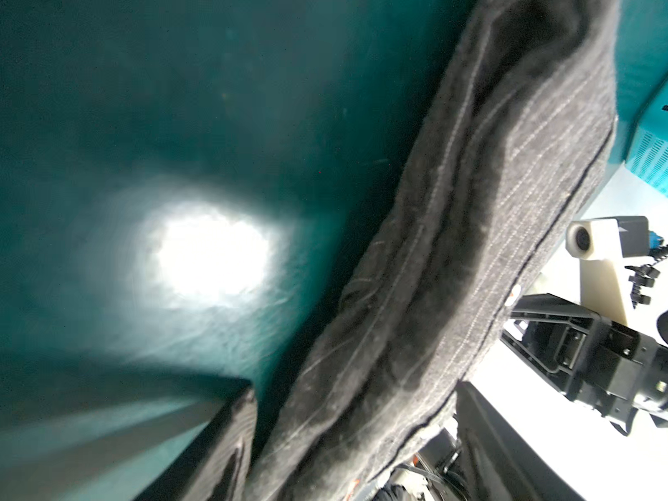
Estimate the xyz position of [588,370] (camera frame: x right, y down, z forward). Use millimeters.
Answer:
(209, 92, 216)

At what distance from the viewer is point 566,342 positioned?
0.741 feet

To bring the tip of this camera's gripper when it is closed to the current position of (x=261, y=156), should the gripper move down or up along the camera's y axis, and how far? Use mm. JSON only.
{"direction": "up", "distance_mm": 65}

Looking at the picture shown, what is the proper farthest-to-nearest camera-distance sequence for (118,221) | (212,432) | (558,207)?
(558,207) → (212,432) → (118,221)

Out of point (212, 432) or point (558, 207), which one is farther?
point (558, 207)

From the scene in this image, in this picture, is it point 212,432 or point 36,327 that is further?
point 212,432

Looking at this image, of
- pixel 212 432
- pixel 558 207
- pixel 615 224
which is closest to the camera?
pixel 212 432

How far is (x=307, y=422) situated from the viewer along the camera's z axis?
0.093m

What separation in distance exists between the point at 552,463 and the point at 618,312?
0.631m

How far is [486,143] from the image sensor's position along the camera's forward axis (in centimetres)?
6.5

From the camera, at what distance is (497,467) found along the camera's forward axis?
6.8cm

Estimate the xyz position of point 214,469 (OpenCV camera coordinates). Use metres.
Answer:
(-0.029, 0.050, 0.073)

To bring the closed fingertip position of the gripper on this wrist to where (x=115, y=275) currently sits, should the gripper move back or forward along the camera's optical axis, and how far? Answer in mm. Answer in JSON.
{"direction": "back", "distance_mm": 45}

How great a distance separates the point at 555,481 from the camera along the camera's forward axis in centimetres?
5.8

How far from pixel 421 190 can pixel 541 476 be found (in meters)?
0.067

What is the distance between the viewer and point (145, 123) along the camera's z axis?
4.1cm

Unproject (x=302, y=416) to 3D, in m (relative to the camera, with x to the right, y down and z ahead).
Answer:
(-0.010, 0.050, 0.093)

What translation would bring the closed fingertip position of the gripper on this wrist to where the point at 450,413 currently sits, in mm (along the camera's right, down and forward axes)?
(46, 21, 31)

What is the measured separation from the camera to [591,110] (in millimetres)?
74

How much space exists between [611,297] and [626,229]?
5.5cm

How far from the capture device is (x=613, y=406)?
200 millimetres

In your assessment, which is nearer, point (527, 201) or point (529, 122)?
point (529, 122)

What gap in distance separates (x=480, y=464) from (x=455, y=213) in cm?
6.8

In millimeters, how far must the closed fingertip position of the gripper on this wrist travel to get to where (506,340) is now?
227

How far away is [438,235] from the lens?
3.08 inches

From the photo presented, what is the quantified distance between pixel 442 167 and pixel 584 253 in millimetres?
252
